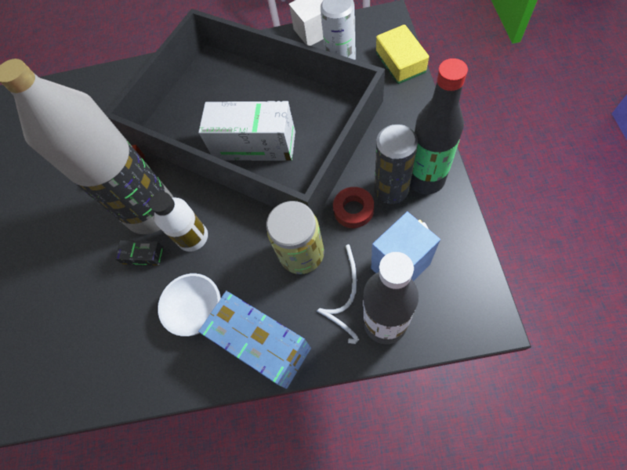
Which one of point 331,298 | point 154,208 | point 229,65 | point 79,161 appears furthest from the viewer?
point 229,65

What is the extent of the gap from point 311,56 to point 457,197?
0.336 meters

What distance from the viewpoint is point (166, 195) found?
0.588 m

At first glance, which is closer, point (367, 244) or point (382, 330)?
point (382, 330)

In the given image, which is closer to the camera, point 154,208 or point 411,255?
point 411,255

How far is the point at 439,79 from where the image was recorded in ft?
1.601

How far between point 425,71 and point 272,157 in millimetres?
311

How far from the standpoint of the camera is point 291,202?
1.875 feet

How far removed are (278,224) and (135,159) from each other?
218mm

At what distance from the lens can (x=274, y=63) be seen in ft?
2.621

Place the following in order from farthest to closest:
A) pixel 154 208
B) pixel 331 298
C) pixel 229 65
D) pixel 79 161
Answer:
pixel 229 65 → pixel 331 298 → pixel 154 208 → pixel 79 161

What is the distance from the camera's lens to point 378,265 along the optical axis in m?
0.596

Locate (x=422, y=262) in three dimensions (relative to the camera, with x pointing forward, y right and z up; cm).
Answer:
(56.9, 14.2, -3.5)

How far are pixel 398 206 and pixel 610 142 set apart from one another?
1449 millimetres

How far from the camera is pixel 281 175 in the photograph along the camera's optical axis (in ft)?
2.353

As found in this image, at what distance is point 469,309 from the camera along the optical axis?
603mm

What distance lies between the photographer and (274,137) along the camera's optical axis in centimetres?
66.9

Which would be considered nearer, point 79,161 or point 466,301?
point 79,161

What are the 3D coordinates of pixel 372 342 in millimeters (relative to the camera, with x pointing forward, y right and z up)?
(599, 81, -147)

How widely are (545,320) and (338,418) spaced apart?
0.746m

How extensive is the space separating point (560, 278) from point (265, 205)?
4.023 ft

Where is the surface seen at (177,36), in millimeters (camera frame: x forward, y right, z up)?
(778, -241, 353)

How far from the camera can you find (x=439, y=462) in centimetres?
131.3
